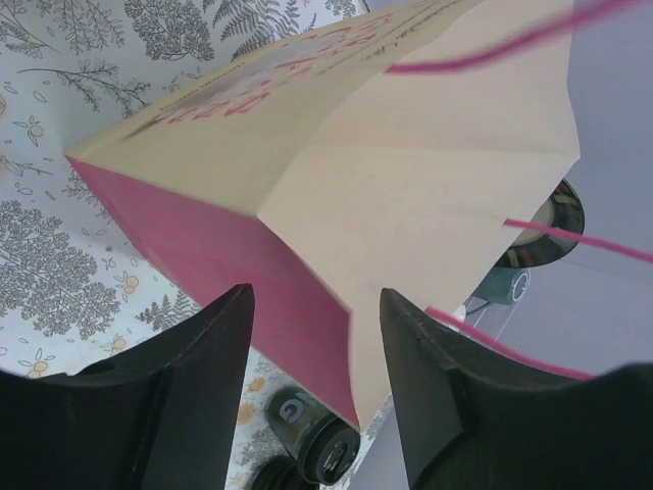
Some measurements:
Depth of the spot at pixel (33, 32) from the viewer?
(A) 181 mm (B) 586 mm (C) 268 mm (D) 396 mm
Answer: (C) 268 mm
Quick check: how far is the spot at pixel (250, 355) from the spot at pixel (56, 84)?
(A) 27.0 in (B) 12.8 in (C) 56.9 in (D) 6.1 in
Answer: (B) 12.8 in
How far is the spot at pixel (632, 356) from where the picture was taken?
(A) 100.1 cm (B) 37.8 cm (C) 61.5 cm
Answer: (C) 61.5 cm
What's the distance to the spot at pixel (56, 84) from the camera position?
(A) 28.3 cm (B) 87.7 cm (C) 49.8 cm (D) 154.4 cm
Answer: (A) 28.3 cm
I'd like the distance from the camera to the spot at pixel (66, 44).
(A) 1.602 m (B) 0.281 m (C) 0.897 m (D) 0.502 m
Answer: (B) 0.281 m
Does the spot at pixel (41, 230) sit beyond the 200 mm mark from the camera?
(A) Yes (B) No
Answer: (A) Yes
